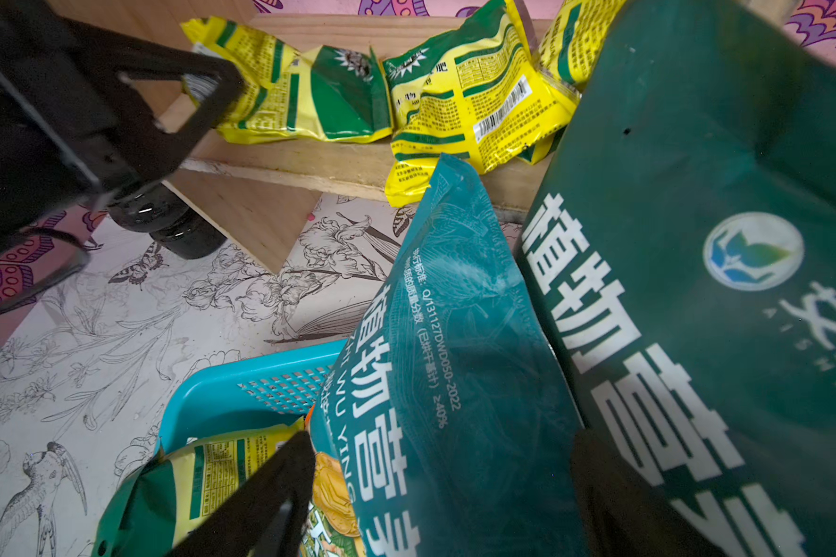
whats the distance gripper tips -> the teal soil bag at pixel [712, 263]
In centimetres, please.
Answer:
Approximately 9.2 centimetres.
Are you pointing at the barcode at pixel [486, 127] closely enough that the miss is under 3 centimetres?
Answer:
no
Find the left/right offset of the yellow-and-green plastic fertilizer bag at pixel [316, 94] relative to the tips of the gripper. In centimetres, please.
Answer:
Roughly 8.7 centimetres to the left.
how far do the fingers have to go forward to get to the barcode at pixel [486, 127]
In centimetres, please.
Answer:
About 13.3 centimetres.
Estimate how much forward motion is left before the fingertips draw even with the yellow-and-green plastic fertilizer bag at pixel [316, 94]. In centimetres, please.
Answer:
Around 17.2 centimetres to go.
